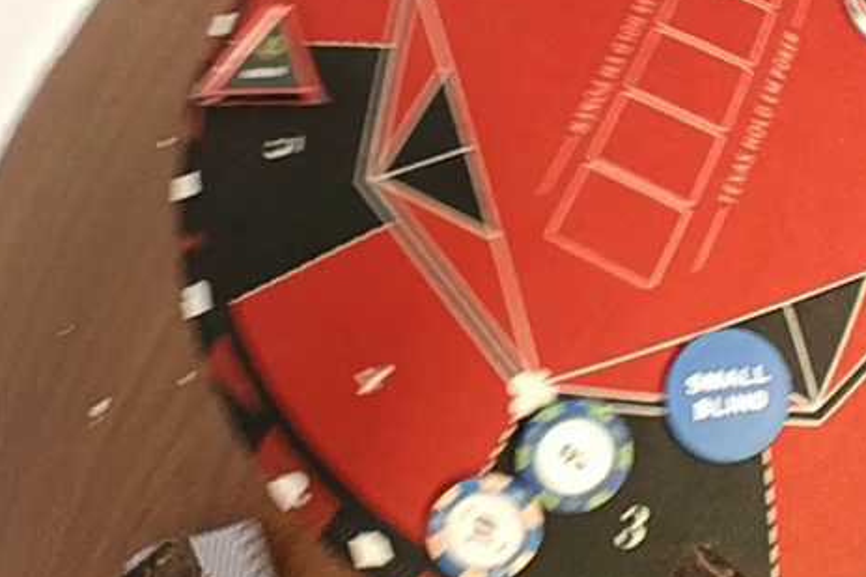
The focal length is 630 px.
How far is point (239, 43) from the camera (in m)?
0.298
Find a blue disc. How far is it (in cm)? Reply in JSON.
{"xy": [728, 387], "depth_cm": 21.0}
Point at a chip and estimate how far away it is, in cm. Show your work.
Location: (573, 456)
Endpoints: (537, 492), (615, 414)
Span in pixels = √((615 - 537)² + (492 - 414)²) = 110 px
True span ≈ 4.0 cm
Distance = focal length · true span / span in pixels = 630 · 4.0 / 110 = 22.9 cm
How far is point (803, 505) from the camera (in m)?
0.195
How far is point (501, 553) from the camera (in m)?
0.211
